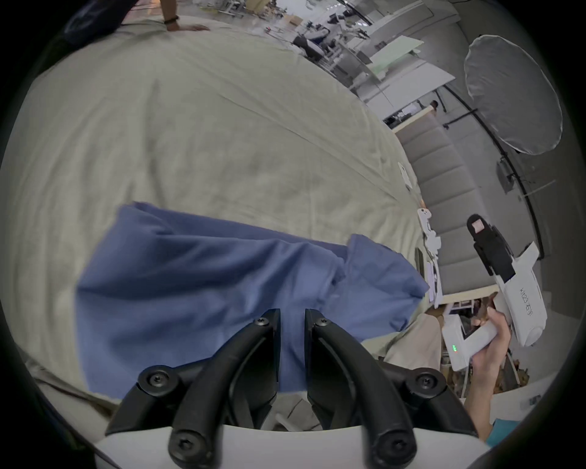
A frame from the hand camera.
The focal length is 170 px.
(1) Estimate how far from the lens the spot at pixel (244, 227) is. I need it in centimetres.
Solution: 16.0 cm
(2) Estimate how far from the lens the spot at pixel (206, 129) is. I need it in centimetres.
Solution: 17.0 cm
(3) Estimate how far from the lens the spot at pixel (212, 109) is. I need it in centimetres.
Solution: 18.1 cm
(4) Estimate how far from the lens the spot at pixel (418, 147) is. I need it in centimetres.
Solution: 82.3 cm
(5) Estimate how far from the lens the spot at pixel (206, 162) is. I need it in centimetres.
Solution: 16.2 cm
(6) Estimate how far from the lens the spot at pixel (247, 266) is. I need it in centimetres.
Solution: 14.7 cm
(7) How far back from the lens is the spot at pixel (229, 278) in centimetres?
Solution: 14.0 cm
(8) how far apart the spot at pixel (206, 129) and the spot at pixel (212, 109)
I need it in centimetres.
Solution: 4.5 cm
